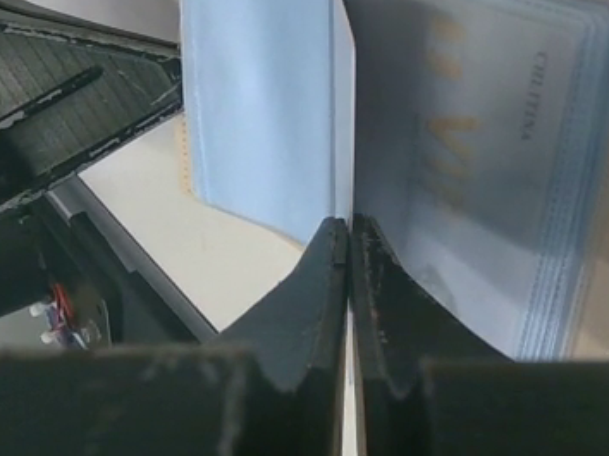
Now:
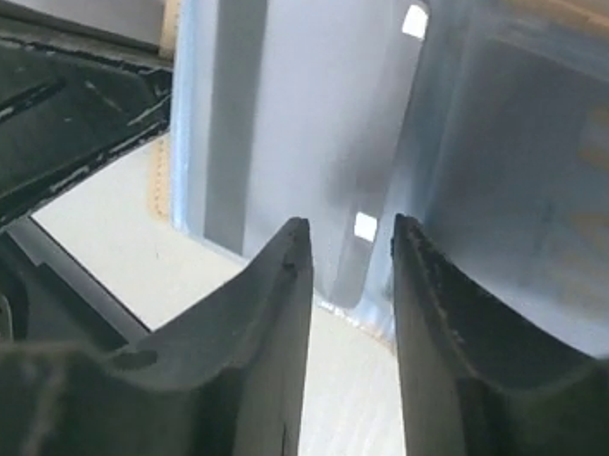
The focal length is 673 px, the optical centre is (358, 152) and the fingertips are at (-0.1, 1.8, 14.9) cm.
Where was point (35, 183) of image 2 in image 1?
[81, 152]
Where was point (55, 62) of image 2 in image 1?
[94, 54]
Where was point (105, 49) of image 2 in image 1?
[132, 43]
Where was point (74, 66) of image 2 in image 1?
[108, 56]
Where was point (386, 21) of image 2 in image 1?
out of view
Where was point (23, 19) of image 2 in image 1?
[74, 24]
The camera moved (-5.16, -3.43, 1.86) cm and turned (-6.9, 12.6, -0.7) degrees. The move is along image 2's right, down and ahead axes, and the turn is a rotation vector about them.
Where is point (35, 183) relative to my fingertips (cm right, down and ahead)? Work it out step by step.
In image 1: (81, 152)
Lens distortion: small
Corrected for the turn = (81, 152) rotated by (6.9, -12.6, 0.7) degrees = (-116, 60)
Disparity in x = -116 - 35 = -151 px
Pixels from centre = -116 - 358 = -474 px
Depth = (focal length · move right - pixels from centre · move ahead) / disparity = (673 · (-5.16) - (-474) · 1.86) / (-151) = (-3472.68 - (-881.64)) / (-151) = -2591.04 / (-151) = 17.2 cm
Right of the camera = (x - centre x) · depth / focal length = (35 - 358) · 17.2 / 673 = -8.3 cm
Down from the camera = (y - centre y) · depth / focal length = (183 - 152) · 17.2 / 673 = 0.8 cm
Offset = (right, down, depth) - fingertips = (-8.3, 0.8, 17.2) - (-0.1, 1.8, 14.9) = (-8.2, -1.0, 2.3) cm
Between the fingers? no
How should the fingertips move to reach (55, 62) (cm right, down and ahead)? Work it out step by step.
In image 1: (94, 54)
Lens distortion: small
Corrected for the turn = (94, 54) rotated by (6.9, -12.6, 0.7) degrees = (-105, -54)
Disparity in x = -105 - 55 = -160 px
Pixels from centre = -105 - 358 = -463 px
Depth = (focal length · move right - pixels from centre · move ahead) / disparity = (673 · (-5.16) - (-463) · 1.86) / (-160) = (-3472.68 - (-861.18)) / (-160) = -2611.5 / (-160) = 16.3 cm
Right of the camera = (x - centre x) · depth / focal length = (55 - 358) · 16.3 / 673 = -7.3 cm
Down from the camera = (y - centre y) · depth / focal length = (62 - 152) · 16.3 / 673 = -2.2 cm
Offset = (right, down, depth) - fingertips = (-7.3, -2.2, 16.3) - (-0.1, 1.8, 14.9) = (-7.2, -4.0, 1.4) cm
Between the fingers? no
